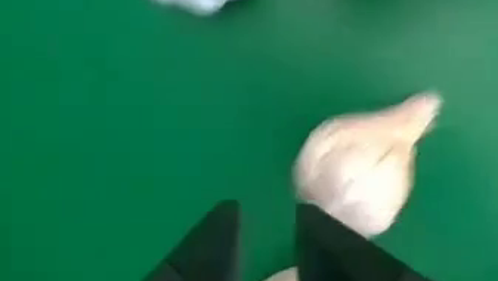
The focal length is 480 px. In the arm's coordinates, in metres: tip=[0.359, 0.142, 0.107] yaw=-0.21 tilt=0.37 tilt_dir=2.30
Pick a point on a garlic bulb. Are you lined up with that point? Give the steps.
Garlic bulb: at (353, 170)
Going straight down, the gripper lands at: (313, 162)
Offset right in the picture ≈ 0.015 m
Offset up in the picture ≈ -0.002 m
Picture right, in the arm's axes = (cos(yaw), sin(yaw)) = (cos(-0.21), sin(-0.21)) = (0.978, -0.208)
Picture up, in the arm's axes = (-sin(yaw), cos(yaw)) = (0.208, 0.978)
Move = offset right × picture right + offset up × picture up = 0.015 × (0.978, -0.208) + (-0.002) × (0.208, 0.978) = (0.014, -0.005) m
Target = tip + move = (0.359, 0.142) + (0.014, -0.005) = (0.373, 0.137) m
Distance to move = √(0.014² + (-0.005)²) = 0.015 m
Lined up (within 0.02 m)? 0.015 < 0.02, so yes
